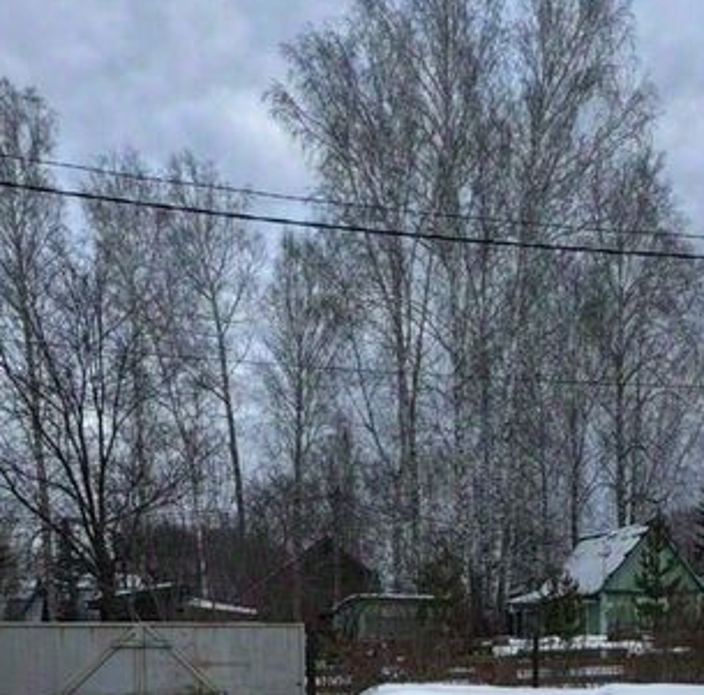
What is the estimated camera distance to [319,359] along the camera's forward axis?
2339 centimetres

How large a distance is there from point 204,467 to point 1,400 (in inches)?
187

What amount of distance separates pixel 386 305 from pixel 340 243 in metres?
2.01

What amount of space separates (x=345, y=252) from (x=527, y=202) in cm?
447

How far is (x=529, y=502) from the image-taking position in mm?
19713

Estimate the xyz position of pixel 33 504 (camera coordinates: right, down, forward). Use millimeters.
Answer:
(-6221, 3132, 18048)

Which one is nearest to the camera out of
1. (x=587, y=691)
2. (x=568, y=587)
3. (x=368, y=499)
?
(x=587, y=691)

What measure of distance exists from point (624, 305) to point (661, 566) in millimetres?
6519

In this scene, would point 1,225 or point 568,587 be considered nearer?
point 568,587

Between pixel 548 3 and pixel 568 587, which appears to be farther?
pixel 548 3

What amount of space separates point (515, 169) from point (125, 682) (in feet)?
49.4

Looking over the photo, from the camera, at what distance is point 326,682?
34.0 feet

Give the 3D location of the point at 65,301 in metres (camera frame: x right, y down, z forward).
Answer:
(-5.84, -0.89, 19.28)

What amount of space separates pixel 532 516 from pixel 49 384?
417 inches

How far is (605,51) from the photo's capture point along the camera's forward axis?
21.4m

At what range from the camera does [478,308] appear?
20.0m

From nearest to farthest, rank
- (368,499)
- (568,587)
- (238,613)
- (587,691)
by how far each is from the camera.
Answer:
(587,691) → (568,587) → (238,613) → (368,499)

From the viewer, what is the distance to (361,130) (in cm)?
2111

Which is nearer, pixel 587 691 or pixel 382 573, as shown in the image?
pixel 587 691

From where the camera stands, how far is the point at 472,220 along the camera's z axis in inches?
808

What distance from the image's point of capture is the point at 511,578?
19.3 m

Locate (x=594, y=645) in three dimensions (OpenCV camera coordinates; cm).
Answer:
(364, 446, 1278)

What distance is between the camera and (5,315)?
1928cm
